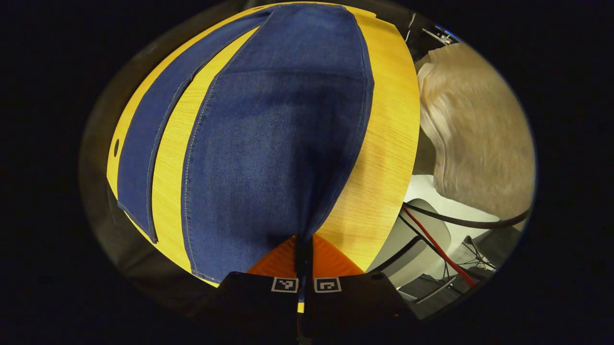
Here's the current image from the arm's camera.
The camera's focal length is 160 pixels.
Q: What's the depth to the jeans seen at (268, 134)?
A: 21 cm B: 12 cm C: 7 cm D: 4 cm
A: B
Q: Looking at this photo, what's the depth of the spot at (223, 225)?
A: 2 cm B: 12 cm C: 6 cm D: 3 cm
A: B
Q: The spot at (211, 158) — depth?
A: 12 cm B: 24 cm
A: A
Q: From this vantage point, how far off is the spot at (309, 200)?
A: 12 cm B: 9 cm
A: A
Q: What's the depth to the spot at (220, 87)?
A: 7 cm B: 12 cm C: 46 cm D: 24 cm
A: B
